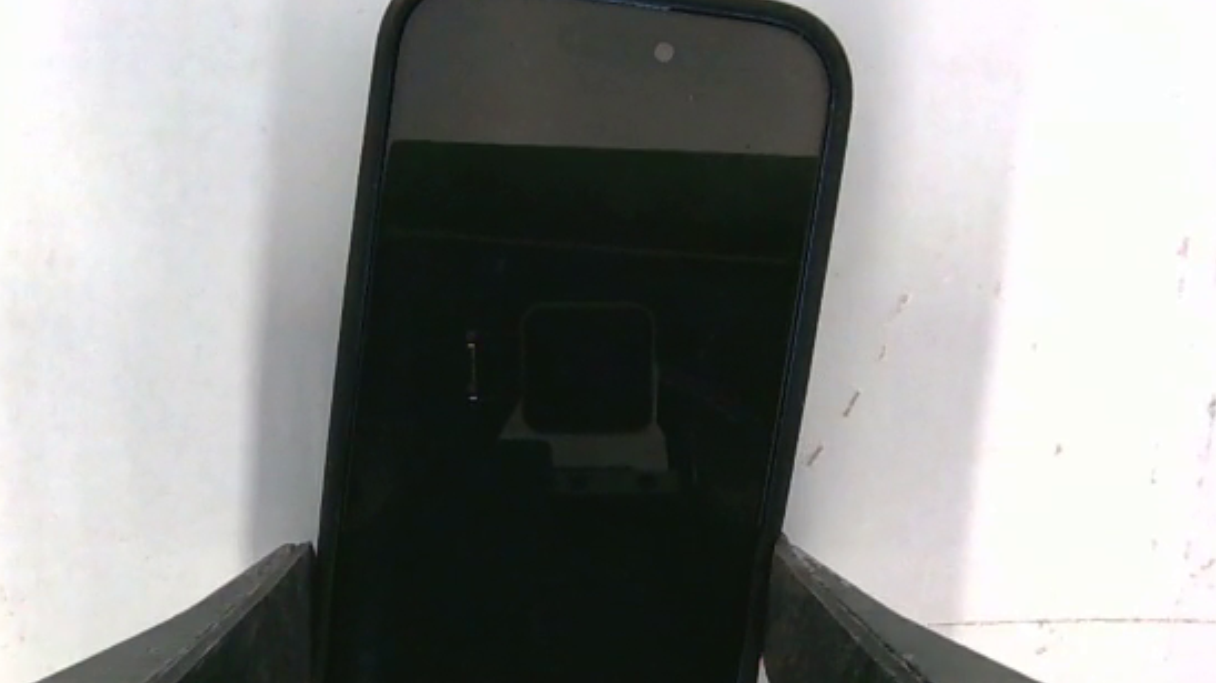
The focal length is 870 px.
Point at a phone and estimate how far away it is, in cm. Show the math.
Pixel: (604, 160)
Edge pixels: (333, 403), (790, 468)
Size in the image = √((790 − 333)² + (468 − 403)²) = 462 px
Real size ≈ 7.7 cm
Depth = focal length × real size ÷ size in the image = 870 × 7.7 ÷ 462 = 14.5 cm
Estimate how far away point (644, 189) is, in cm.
14.0
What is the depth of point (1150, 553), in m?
0.154
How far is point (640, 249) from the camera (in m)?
0.141
